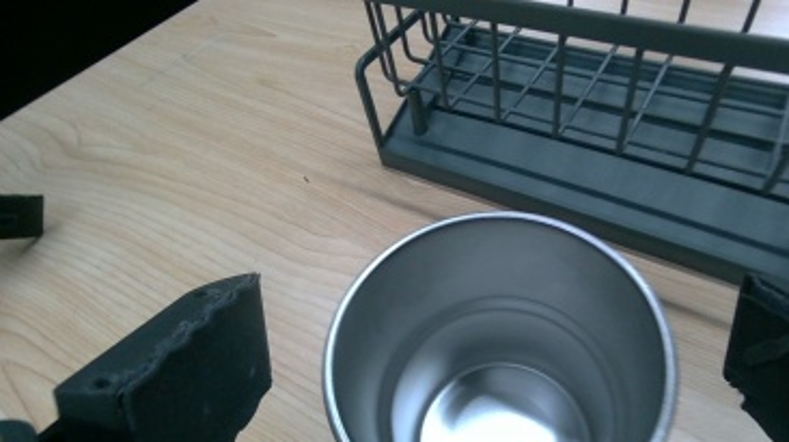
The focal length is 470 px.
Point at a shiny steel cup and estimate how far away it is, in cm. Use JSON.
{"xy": [501, 365], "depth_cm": 16.9}
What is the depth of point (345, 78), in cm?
33.1
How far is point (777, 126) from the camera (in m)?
0.210
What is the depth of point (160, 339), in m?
0.062
